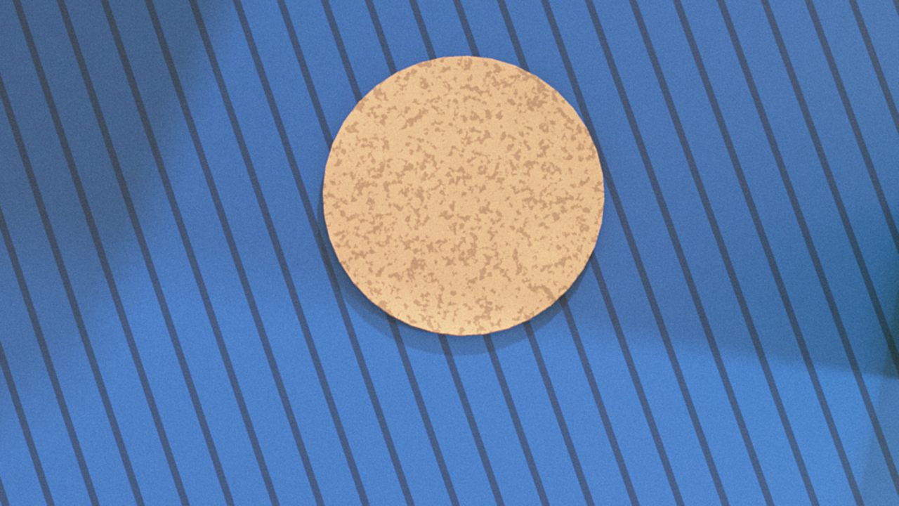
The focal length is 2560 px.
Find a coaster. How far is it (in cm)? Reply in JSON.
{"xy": [463, 195], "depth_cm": 79.4}
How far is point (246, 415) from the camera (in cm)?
79.1
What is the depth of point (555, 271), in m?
0.79
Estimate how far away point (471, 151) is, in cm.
79.6
